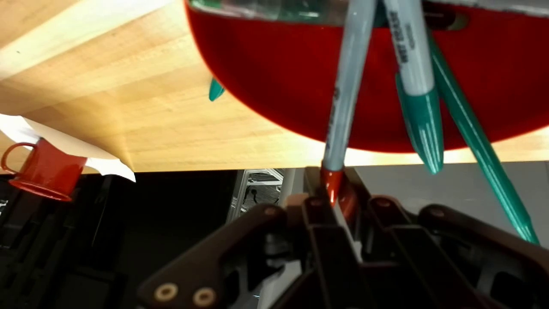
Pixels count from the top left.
How far is point (98, 52) from where the picture was taken? Answer in centimeters. Just the number.
27.1

Give an estimate of the distance between point (148, 62) and point (490, 250). Answer in centimeters. Just the number.
26.8

Need depth of point (490, 250) from the camera. Answer in centimeters. Just the number.
10.1

distance from camera to point (148, 62)? Answer in centimeters. Just the number.
26.9

Could you check if point (478, 135) is closer to the camera than 7.4cm? Answer yes or no.
no

Where along the depth axis is point (143, 23), counting from the camera? Answer in centimeters. Just the number.
22.8

